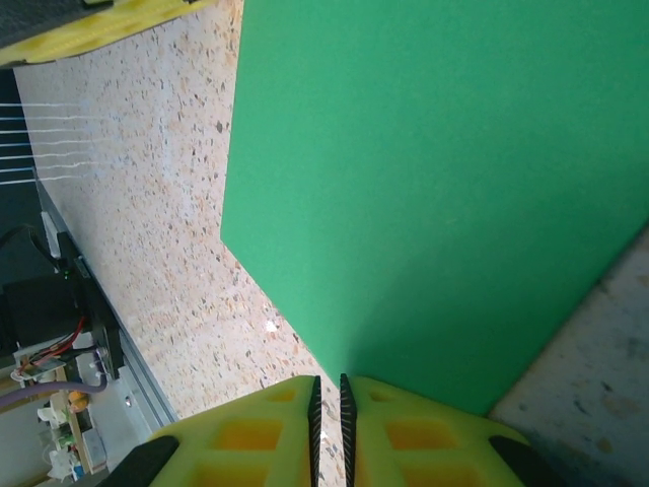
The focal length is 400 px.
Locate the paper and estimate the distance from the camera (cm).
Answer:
[436,183], 6.7 cm

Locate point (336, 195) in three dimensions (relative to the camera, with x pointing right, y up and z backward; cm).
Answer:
(0.2, 1.1, -8.6)

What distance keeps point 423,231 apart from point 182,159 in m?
0.11

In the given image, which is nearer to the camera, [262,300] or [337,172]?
[337,172]

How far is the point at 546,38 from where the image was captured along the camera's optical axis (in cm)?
5.0

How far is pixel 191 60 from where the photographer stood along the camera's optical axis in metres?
0.12

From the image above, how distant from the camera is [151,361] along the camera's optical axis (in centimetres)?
26.8

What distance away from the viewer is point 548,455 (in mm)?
63

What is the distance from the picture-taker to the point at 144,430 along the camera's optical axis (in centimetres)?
34.0

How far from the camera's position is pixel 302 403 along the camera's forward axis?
0.243 ft

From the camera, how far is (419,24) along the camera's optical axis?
0.06 meters

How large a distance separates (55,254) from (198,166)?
503mm

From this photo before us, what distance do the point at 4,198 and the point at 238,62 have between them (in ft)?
2.11

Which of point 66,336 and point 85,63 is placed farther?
point 66,336

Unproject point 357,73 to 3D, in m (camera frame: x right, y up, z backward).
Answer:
(0.006, 0.033, -0.074)

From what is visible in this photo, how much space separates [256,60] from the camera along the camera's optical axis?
9.8cm

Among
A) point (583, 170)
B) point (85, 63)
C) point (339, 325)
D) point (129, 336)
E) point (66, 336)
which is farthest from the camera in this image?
point (66, 336)

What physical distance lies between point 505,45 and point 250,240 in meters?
0.09
